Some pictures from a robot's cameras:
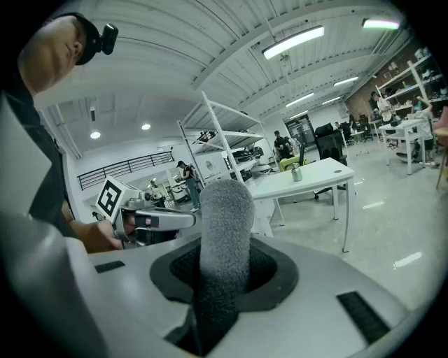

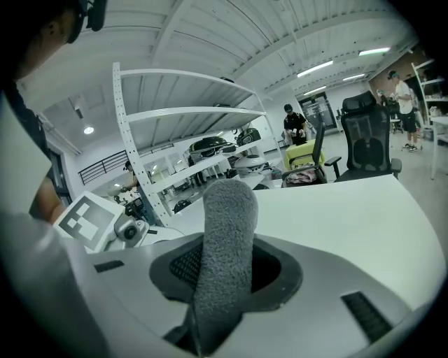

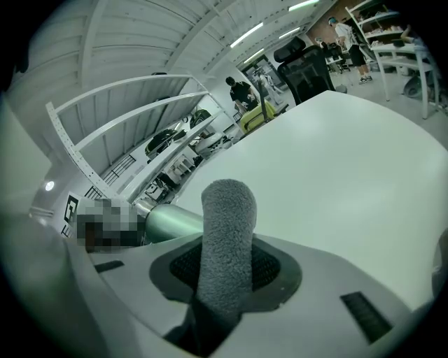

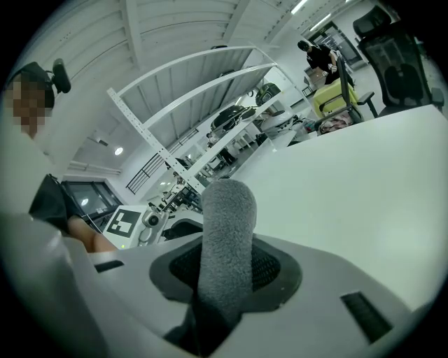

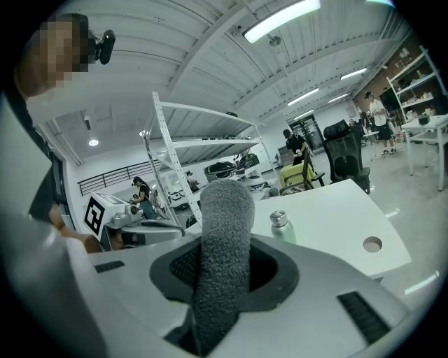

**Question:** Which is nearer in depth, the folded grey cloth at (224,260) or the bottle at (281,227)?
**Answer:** The folded grey cloth, I think.

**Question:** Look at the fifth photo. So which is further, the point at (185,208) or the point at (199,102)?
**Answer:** The point at (185,208), by depth.

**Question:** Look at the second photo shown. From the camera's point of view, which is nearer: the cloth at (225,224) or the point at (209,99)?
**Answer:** The cloth at (225,224).

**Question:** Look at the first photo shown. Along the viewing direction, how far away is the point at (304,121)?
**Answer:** Maybe 4.8 m.

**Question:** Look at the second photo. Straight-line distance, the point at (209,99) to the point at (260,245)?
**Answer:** Straight line: 1.7 m.

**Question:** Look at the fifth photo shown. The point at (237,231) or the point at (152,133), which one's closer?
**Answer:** Pretty sure it's the point at (237,231).

